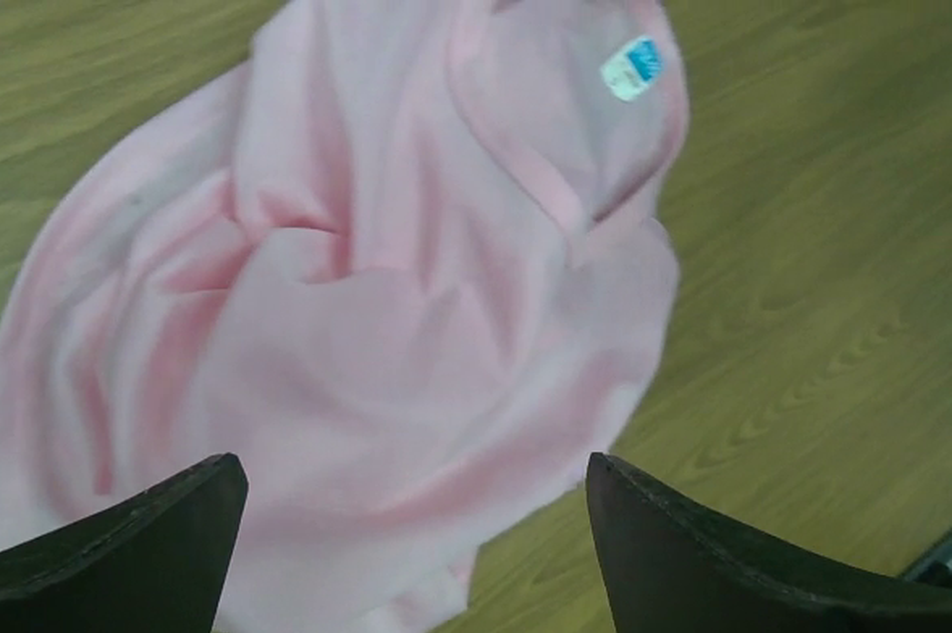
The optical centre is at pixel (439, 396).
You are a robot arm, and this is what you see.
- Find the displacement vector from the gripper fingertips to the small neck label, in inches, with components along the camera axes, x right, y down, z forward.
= (4.2, -7.4, 7.1)
